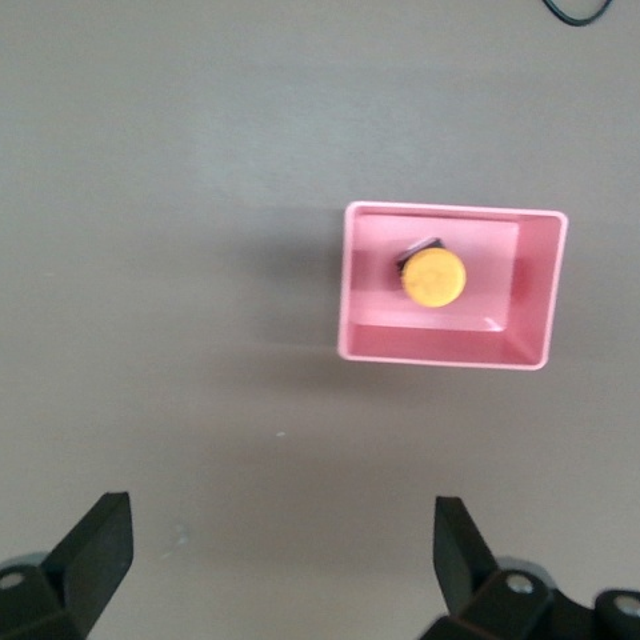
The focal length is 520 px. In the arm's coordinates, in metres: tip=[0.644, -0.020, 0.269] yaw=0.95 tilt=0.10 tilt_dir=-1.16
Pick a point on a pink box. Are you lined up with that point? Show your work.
Pink box: pixel (532, 287)
Going straight down, the gripper lands at: (321, 328)
Offset right in the picture ~ 0.158 m
Offset up in the picture ~ 0.038 m
Picture right, in the arm's axes = (cos(yaw), sin(yaw)) = (cos(0.95), sin(0.95)) = (0.582, 0.813)
Picture up, in the arm's axes = (-sin(yaw), cos(yaw)) = (-0.813, 0.582)
Move = offset right * picture right + offset up * picture up = 0.158 * (0.582, 0.813) + 0.038 * (-0.813, 0.582) = (0.061, 0.151) m
New position = tip + move = (0.644, -0.020) + (0.061, 0.151) = (0.705, 0.131) m
Distance to move = sqrt(0.061**2 + 0.151**2) = 0.163 m
Lined up (within 0.02 m)? 0.163 >= 0.02, so no
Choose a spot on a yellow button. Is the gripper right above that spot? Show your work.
Yellow button: pixel (434, 280)
Going straight down, the gripper lands at: (321, 328)
Offset right in the picture ~ 0.078 m
Offset up in the picture ~ 0.049 m
Picture right, in the arm's axes = (cos(yaw), sin(yaw)) = (cos(0.95), sin(0.95)) = (0.582, 0.813)
Picture up, in the arm's axes = (-sin(yaw), cos(yaw)) = (-0.813, 0.582)
Move = offset right * picture right + offset up * picture up = 0.078 * (0.582, 0.813) + 0.049 * (-0.813, 0.582) = (0.006, 0.092) m
New position = tip + move = (0.644, -0.020) + (0.006, 0.092) = (0.650, 0.072) m
Distance to move = sqrt(0.006**2 + 0.092**2) = 0.092 m
Lined up (within 0.02 m)? 0.092 >= 0.02, so no
